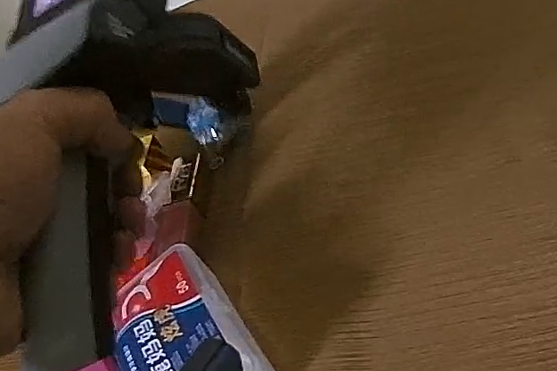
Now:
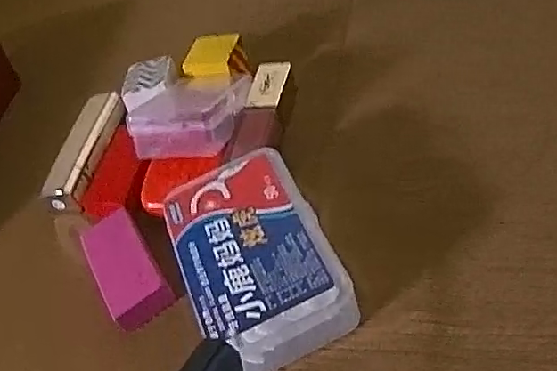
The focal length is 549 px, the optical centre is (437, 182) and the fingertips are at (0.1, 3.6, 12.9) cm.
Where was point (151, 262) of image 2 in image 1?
[105, 366]
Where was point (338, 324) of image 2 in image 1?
out of view
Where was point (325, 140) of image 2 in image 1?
[238, 219]
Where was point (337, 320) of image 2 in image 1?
out of view
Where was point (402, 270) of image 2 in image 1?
[317, 331]
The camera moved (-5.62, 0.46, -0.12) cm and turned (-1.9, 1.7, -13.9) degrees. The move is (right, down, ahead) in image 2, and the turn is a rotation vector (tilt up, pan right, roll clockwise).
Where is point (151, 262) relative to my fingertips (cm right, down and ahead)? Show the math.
In image 1: (105, 366)
Lens distortion: too large to triangulate
Depth by eye ≈ 21.5 cm
Right of the camera ≈ -12.5 cm
Down from the camera ≈ 3.5 cm
Offset = (right, down, depth) - fingertips = (-12.5, 3.5, 21.5) - (0.1, 3.6, 12.9) = (-12.6, -0.1, 8.6) cm
Between the fingers? no
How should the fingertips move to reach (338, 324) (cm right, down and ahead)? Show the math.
In image 1: out of view, so can't triangulate
Depth by eye ≈ 19.9 cm
Right of the camera ≈ -3.7 cm
Down from the camera ≈ 5.4 cm
Offset = (right, down, depth) - fingertips = (-3.7, 5.4, 19.9) - (0.1, 3.6, 12.9) = (-3.8, 1.8, 7.0) cm
Between the fingers? no
